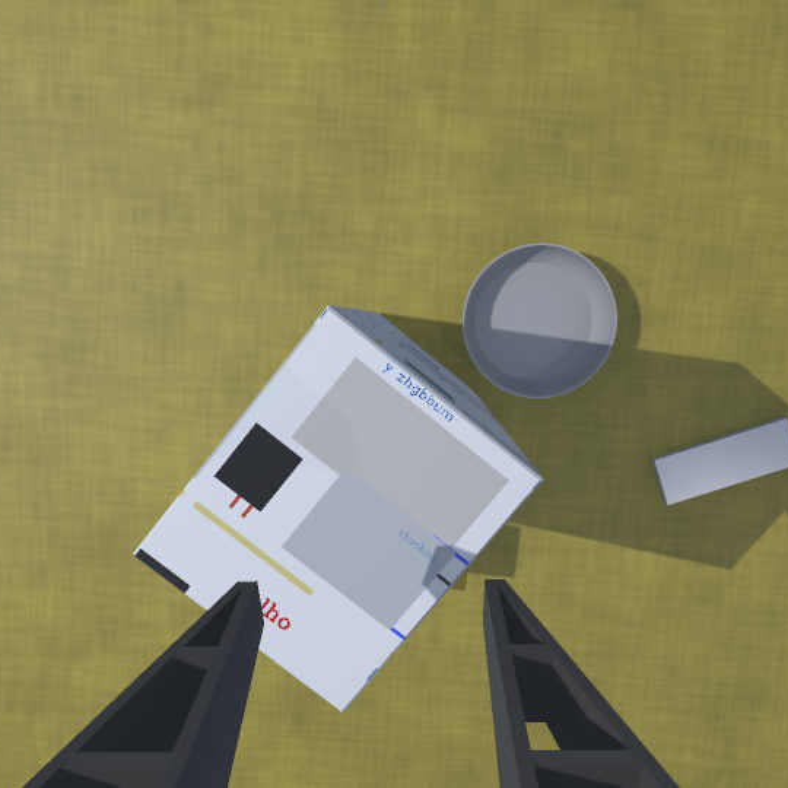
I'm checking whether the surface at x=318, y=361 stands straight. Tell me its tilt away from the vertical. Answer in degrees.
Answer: 90 degrees
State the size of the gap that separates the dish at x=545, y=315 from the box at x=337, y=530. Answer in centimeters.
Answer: 1.0 cm
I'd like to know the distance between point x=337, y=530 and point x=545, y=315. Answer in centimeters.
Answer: 23.6 cm
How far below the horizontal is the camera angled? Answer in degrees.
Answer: 83 degrees
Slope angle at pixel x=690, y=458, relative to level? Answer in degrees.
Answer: 1 degree
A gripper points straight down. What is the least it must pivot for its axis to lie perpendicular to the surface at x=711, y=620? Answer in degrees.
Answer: 0 degrees
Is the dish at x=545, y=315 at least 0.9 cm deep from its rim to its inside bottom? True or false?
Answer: true
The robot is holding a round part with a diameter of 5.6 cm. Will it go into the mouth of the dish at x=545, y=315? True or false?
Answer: true
